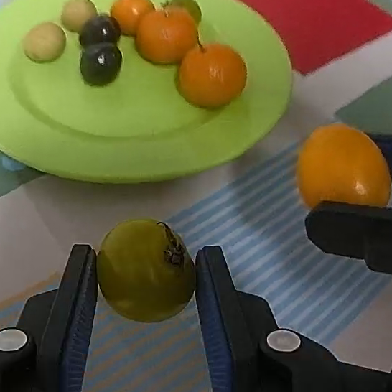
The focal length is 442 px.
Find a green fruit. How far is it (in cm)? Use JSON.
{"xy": [146, 270], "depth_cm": 11.1}
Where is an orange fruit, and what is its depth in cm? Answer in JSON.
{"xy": [343, 166], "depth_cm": 13.0}
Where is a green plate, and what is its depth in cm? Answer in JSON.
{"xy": [80, 140], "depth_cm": 23.9}
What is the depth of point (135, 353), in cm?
17.4
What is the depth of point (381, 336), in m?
0.176
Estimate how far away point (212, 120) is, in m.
0.254
